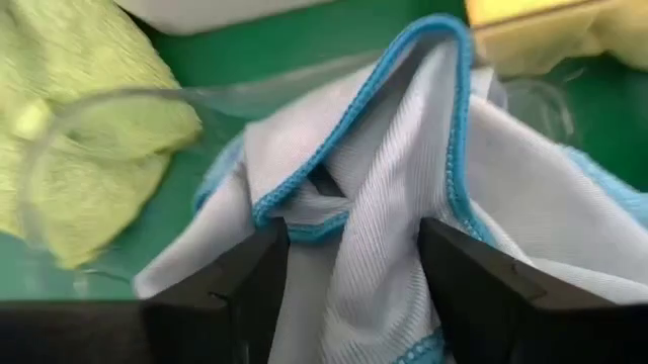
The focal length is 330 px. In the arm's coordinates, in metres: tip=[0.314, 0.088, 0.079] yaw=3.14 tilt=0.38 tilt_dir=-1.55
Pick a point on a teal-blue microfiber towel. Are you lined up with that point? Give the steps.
Teal-blue microfiber towel: pixel (375, 202)
Where the gripper would land: (357, 239)
Gap right in the picture ≈ 0.004 m
Gap up in the picture ≈ 0.013 m
Picture right, in the arm's axes = (cos(yaw), sin(yaw)) = (cos(3.14), sin(3.14)) = (-1.000, 0.002)
Picture up, in the arm's axes = (-sin(yaw), cos(yaw)) = (-0.002, -1.000)
Move = gap right * picture right + gap up * picture up = 0.004 * (-1.000, 0.002) + 0.013 * (-0.002, -1.000) = (-0.004, -0.013) m
Target = tip + move = (0.314, 0.088) + (-0.004, -0.013) = (0.310, 0.075) m
Length of the move = sqrt((-0.004)^2 + (-0.013)^2) = 0.014 m
Lined up (within 0.02 m)? 0.014 < 0.02, so yes
